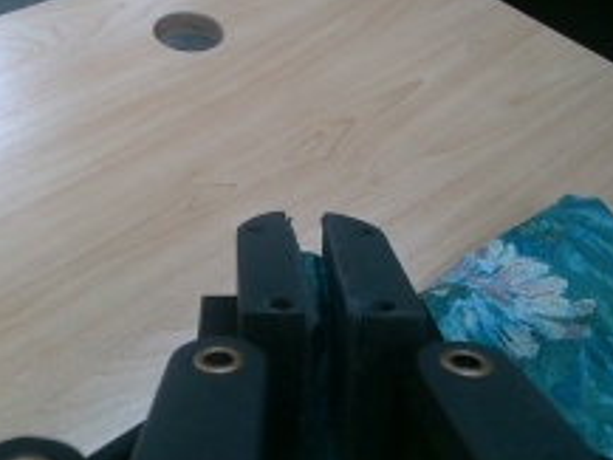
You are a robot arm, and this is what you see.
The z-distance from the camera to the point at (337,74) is 42cm.
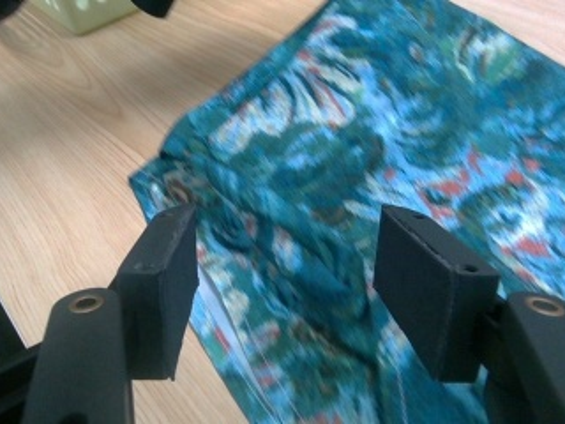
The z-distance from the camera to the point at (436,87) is 22cm.
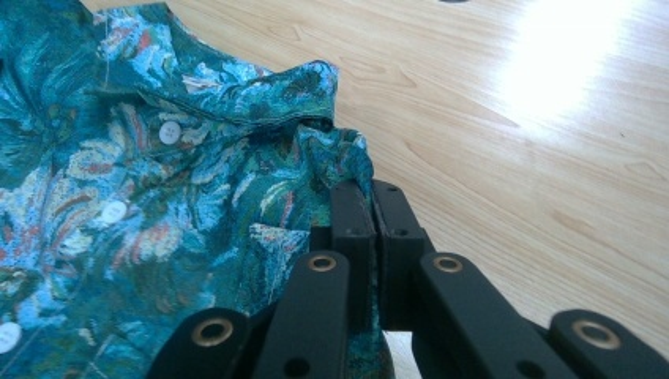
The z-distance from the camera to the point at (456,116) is 22cm.
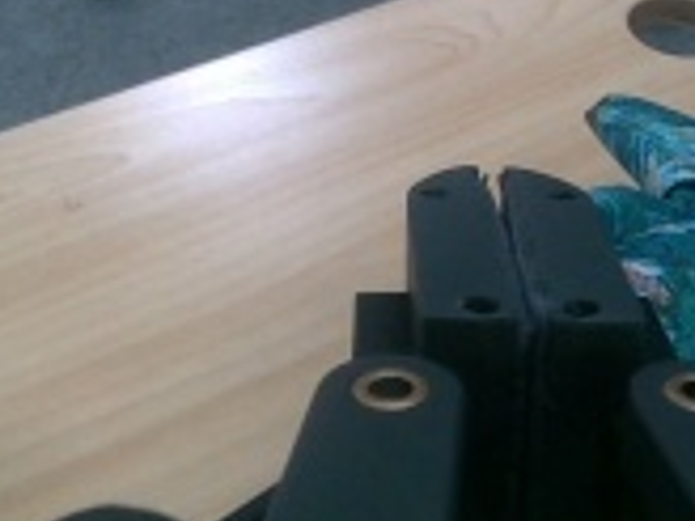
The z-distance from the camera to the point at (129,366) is 31cm.
